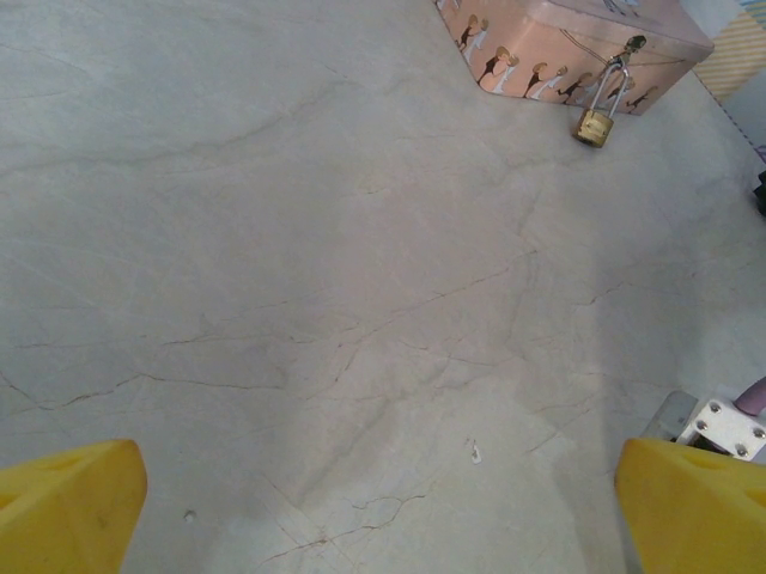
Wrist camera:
- gripper lateral delta to the pink tin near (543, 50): 0.140 m right
- approach-axis distance from the jaw tips to the pink tin: 0.368 m
- horizontal and vertical gripper correction for the brass padlock: 0.200 m right / 0.019 m up
- wrist cam up-down from the gripper's centerline to the pink tin: 0.080 m up
- the brass padlock approach depth from the fingertips: 0.381 m
